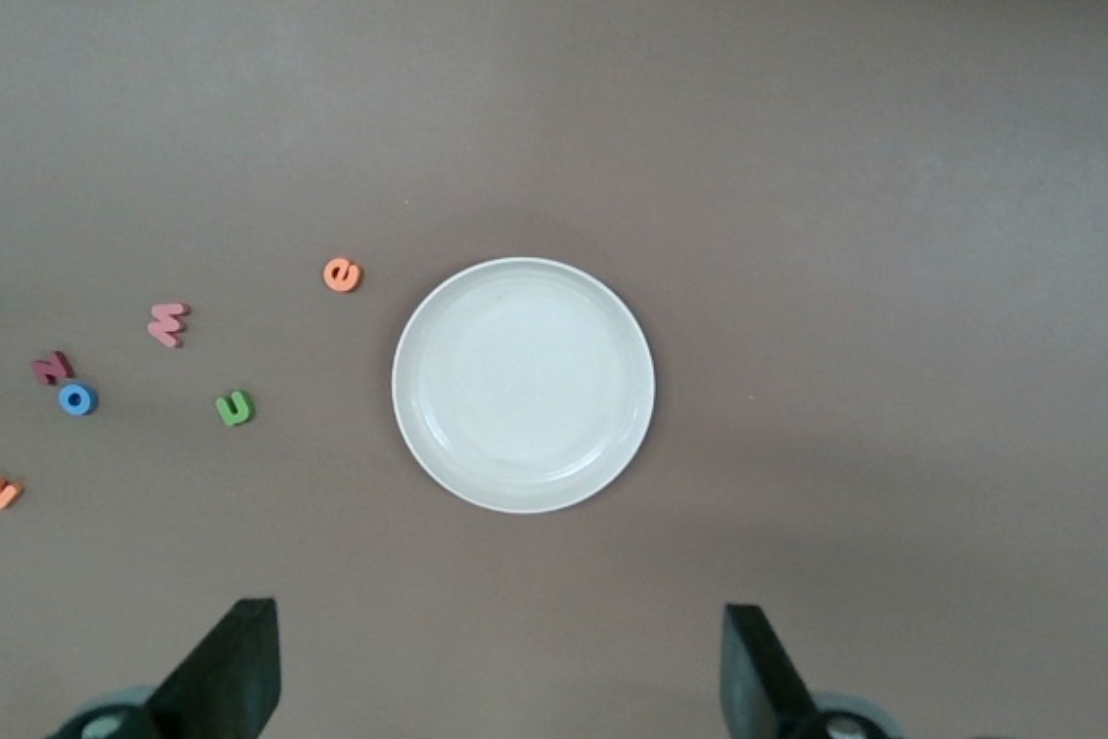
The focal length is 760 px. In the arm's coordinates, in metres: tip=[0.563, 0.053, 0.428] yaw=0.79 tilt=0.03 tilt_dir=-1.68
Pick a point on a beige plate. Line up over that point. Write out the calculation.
Beige plate: at (523, 385)
Spot straight below the gripper: (551, 348)
Error right in the image ~ -0.022 m
Error up in the image ~ -0.029 m
Image right, in the arm's axes = (cos(yaw), sin(yaw)) = (cos(0.79), sin(0.79)) = (0.704, 0.710)
Image up, in the arm's axes = (-sin(yaw), cos(yaw)) = (-0.710, 0.704)
Move = error right * image right + error up * image up = -0.022 * (0.704, 0.710) + (-0.029) * (-0.710, 0.704) = (0.005, -0.036) m
Target = tip + move = (0.563, 0.053) + (0.005, -0.036) = (0.568, 0.017) m
Length of the move = sqrt(0.005**2 + (-0.036)**2) = 0.036 m
Lined up before the move (within 0.02 m)? 0.036 >= 0.02, so no
